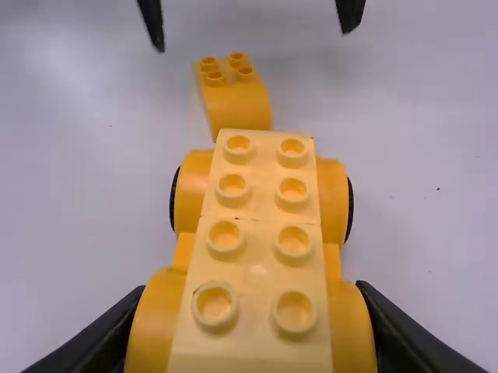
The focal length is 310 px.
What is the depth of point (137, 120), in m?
0.165
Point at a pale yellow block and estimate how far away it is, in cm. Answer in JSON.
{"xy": [241, 271], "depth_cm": 6.9}
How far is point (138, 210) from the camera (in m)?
0.127
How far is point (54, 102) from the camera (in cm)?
17.7
